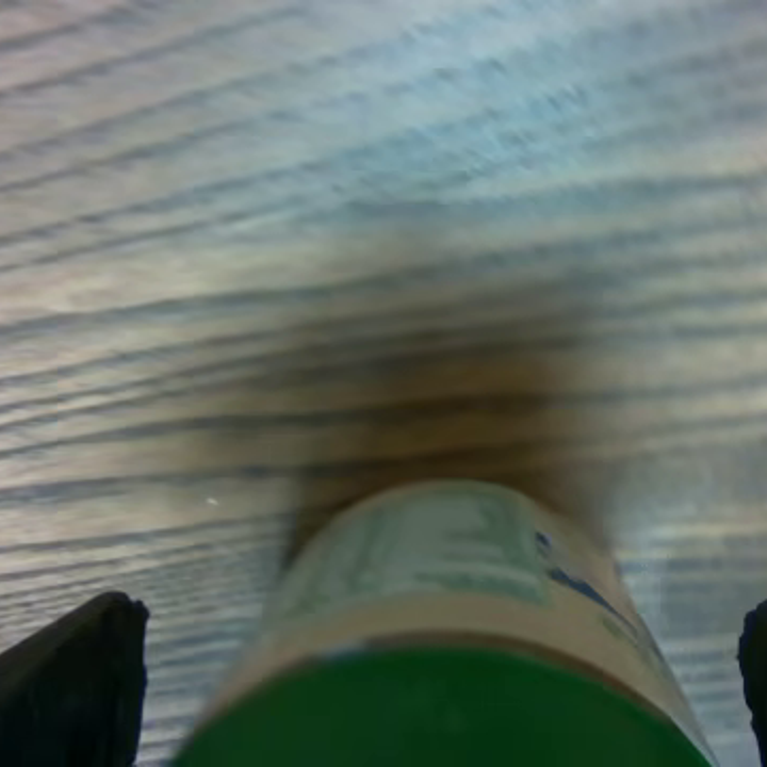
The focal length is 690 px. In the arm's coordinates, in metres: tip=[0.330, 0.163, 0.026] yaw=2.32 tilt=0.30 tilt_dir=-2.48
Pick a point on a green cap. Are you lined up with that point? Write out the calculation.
Green cap: pixel (397, 706)
Spot straight below the gripper: (455, 544)
Offset right in the image ≈ -0.007 m
Offset up in the image ≈ 0.009 m, after correcting for the viewing angle (in raw pixels, the point is below the landing spot)
Image right, in the arm's axes = (cos(yaw), sin(yaw)) = (cos(2.32), sin(2.32)) = (-0.681, 0.732)
Image up, in the arm's axes = (-sin(yaw), cos(yaw)) = (-0.732, -0.681)
Move = offset right × image right + offset up × image up = -0.007 × (-0.681, 0.732) + 0.009 × (-0.732, -0.681) = (-0.002, -0.011) m
New position = tip + move = (0.330, 0.163) + (-0.002, -0.011) = (0.328, 0.152) m
Length of the move = √((-0.002)² + (-0.011)²) = 0.011 m
Lined up (within 0.02 m)? 0.011 < 0.02, so yes
